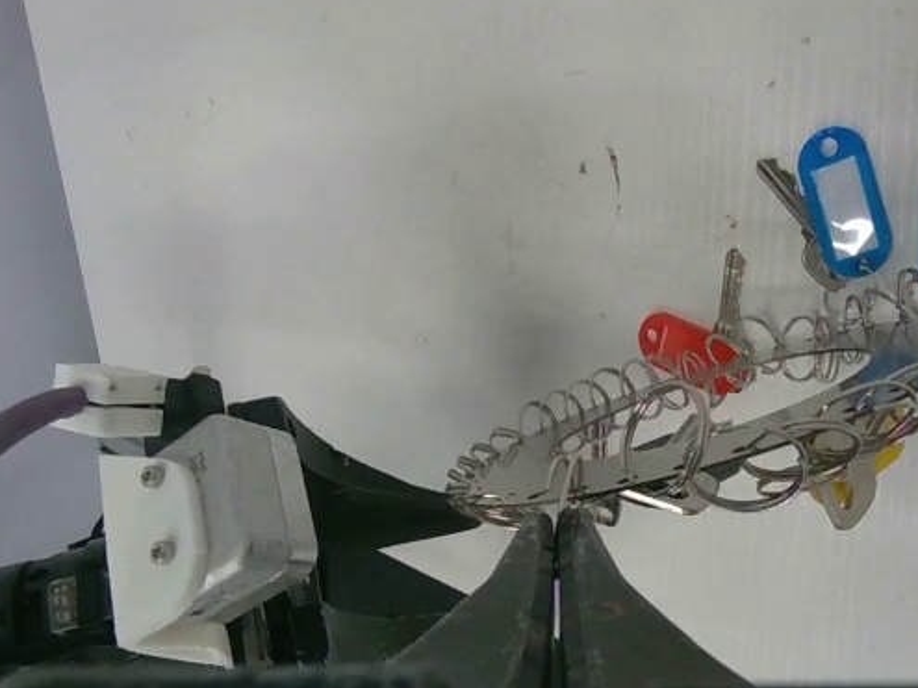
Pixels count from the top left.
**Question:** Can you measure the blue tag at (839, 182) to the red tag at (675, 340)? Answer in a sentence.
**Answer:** The red tag at (675, 340) lies at a distance from the blue tag at (839, 182) of about 3.3 in.

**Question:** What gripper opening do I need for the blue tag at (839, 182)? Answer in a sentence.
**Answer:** The real width of the blue tag at (839, 182) is roughly 0.9 in.

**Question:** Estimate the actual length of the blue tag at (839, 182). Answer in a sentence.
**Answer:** In real life, the blue tag at (839, 182) is about 1.9 in long.

